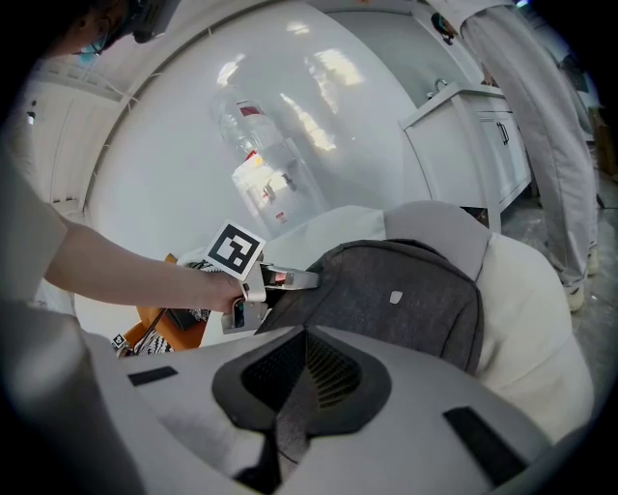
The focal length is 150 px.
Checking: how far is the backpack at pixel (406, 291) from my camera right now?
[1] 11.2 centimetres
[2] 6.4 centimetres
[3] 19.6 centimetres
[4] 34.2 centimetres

[3] 19.6 centimetres

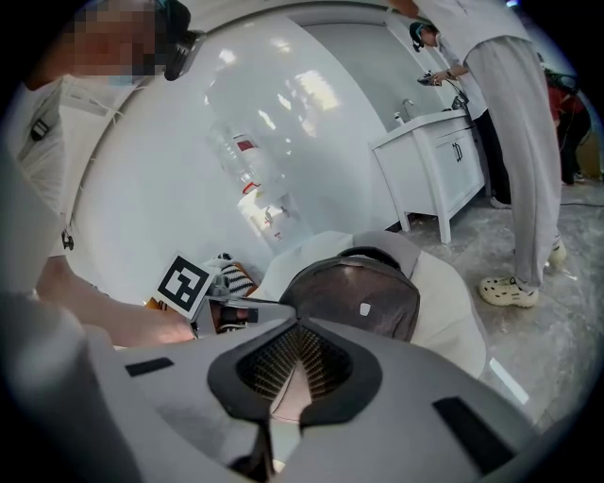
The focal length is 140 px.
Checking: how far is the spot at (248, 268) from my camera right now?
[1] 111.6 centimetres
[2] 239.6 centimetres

[1] 111.6 centimetres

